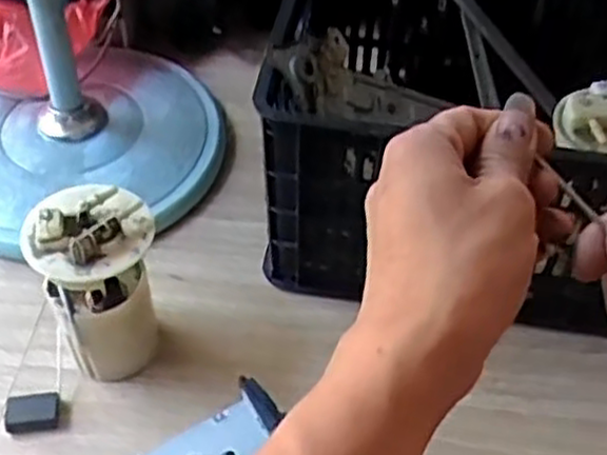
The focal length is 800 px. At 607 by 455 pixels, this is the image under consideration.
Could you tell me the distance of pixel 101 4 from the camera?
1.05m

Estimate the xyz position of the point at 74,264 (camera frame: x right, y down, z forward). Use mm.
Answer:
(-205, 33, 720)

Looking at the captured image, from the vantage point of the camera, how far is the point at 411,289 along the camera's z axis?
0.948 feet

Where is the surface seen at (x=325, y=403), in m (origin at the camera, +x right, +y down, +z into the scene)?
(0.007, 0.057, 0.260)

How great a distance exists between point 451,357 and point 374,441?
42 mm

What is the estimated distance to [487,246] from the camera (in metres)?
0.29

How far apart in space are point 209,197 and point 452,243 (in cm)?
76.8

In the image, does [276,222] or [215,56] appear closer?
[276,222]

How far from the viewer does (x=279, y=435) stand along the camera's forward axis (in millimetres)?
257

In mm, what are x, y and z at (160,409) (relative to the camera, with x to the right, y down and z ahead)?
(-147, 188, 835)

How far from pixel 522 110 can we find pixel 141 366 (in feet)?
2.05

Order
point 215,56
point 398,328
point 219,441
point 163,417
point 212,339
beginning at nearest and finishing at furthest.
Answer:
1. point 398,328
2. point 219,441
3. point 163,417
4. point 212,339
5. point 215,56

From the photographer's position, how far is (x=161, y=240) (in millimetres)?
1004

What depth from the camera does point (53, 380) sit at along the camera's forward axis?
0.87 metres

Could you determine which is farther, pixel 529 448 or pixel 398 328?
pixel 529 448

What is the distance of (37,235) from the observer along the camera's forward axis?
0.73 metres

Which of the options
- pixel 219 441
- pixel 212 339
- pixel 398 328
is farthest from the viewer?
pixel 212 339

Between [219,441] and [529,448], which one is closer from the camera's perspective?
[219,441]

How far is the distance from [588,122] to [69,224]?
0.50 meters

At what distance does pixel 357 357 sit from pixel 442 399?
1.37 inches

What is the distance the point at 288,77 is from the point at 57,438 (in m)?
0.44

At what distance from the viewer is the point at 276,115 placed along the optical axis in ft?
2.44

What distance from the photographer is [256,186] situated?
1030 millimetres
